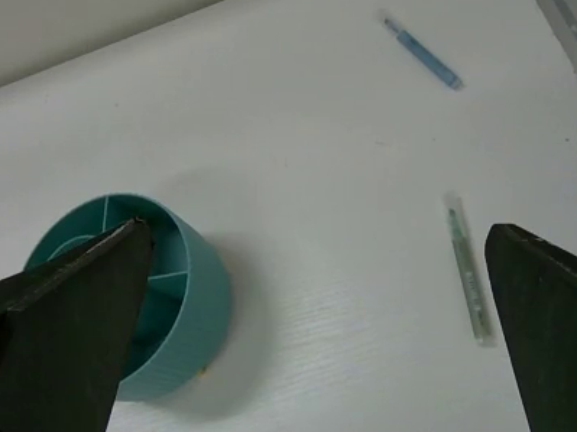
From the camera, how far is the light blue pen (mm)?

Around 547 mm.

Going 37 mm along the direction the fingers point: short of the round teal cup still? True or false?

True.

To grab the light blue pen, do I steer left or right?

Right.

